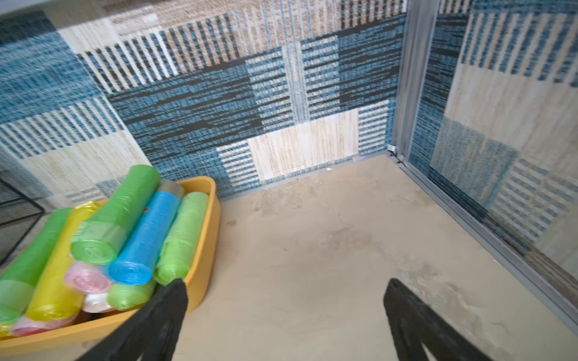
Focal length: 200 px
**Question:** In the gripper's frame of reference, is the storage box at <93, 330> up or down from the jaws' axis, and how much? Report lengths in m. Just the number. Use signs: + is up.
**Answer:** -0.183

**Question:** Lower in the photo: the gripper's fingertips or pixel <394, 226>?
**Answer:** The gripper's fingertips

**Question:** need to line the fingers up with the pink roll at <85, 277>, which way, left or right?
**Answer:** left

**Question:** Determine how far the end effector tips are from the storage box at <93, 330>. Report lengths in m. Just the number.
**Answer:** 0.315

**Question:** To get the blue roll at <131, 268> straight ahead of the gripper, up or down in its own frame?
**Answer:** down

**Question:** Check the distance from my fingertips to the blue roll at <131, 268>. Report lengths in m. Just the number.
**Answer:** 0.247

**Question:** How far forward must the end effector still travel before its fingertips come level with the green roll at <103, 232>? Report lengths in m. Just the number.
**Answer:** 0.118

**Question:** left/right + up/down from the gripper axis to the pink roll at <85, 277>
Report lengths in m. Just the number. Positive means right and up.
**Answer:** (-0.241, -0.119)

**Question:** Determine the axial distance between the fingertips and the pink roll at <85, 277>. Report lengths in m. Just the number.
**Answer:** 0.103

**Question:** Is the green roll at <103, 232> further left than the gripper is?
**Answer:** Yes

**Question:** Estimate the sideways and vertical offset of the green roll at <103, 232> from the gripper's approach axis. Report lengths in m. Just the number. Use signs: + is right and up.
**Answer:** (-0.210, -0.067)

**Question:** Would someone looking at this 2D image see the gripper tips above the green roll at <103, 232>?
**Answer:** No

